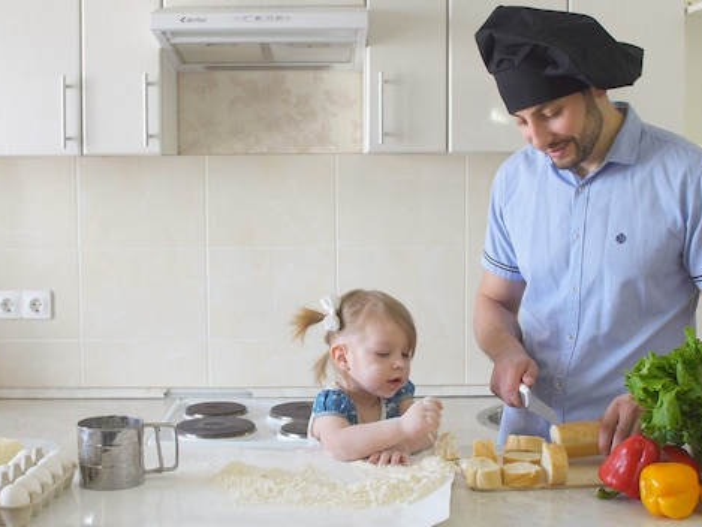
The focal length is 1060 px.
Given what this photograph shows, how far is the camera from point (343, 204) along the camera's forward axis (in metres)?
2.96

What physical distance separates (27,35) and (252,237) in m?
0.81

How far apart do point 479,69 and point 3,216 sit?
1.37 meters

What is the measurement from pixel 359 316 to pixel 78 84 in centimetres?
103

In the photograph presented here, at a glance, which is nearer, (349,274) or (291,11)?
(291,11)

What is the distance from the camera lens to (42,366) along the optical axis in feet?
9.74

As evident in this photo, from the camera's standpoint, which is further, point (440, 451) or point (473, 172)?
point (473, 172)

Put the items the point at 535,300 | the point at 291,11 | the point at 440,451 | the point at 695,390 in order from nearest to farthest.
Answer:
the point at 695,390 → the point at 440,451 → the point at 535,300 → the point at 291,11

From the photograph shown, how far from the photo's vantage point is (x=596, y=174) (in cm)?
194

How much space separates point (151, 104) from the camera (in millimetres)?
2589

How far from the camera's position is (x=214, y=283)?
9.74 feet

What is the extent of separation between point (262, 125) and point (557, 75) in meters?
1.33

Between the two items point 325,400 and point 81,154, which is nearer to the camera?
point 325,400

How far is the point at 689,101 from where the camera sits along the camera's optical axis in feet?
9.58

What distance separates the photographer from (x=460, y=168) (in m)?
2.95

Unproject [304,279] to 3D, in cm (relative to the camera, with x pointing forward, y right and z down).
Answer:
(297, -13, 4)

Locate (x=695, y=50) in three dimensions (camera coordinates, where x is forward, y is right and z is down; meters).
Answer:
(2.91, 0.93, -0.58)

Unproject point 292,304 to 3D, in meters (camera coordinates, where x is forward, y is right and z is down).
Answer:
(2.98, -0.16, 0.12)

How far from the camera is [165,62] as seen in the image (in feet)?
8.75

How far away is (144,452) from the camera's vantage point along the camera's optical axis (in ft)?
5.73

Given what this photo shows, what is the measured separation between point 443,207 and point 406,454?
130cm

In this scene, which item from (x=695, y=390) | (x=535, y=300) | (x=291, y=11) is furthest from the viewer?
(x=291, y=11)

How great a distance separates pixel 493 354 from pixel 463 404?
94cm
